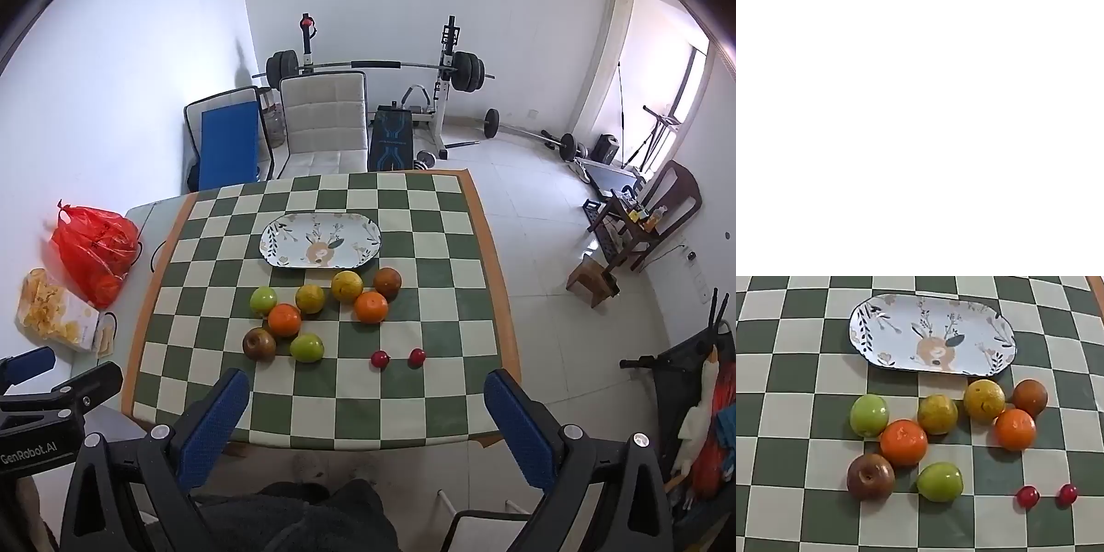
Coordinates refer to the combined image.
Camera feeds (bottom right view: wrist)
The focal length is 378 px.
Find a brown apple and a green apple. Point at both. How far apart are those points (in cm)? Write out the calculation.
Brown apple: at (869, 476), depth: about 46.6 cm
Green apple: at (867, 416), depth: about 50.0 cm
Difference across the image: about 7.8 cm
Depth difference = 50.0 - 46.6 = 3.4 cm
Distance = sqrt(difference across the image^2 + depth difference^2) = sqrt(7.8^2 + 3.4^2) = 8.5 cm
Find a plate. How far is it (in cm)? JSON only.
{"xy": [931, 334], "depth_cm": 59.5}
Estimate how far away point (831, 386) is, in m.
0.569
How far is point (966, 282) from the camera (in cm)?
64.8
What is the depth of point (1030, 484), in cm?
51.6
